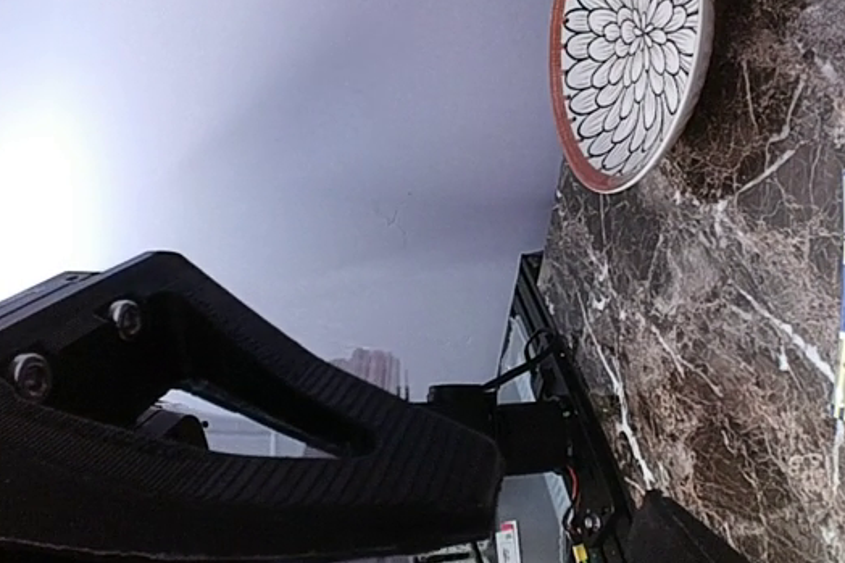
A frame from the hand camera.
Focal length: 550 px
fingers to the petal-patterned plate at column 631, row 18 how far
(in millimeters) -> The petal-patterned plate at column 631, row 18 is located 340 millimeters from the end effector's fingertips.
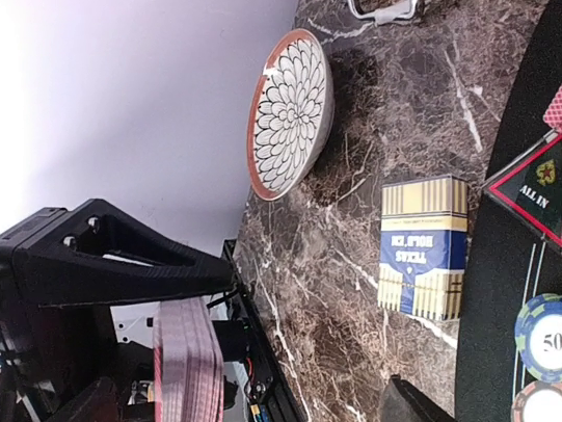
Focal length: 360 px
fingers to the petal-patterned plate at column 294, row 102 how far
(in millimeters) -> The petal-patterned plate at column 294, row 102 is located 390 millimeters from the end effector's fingertips.
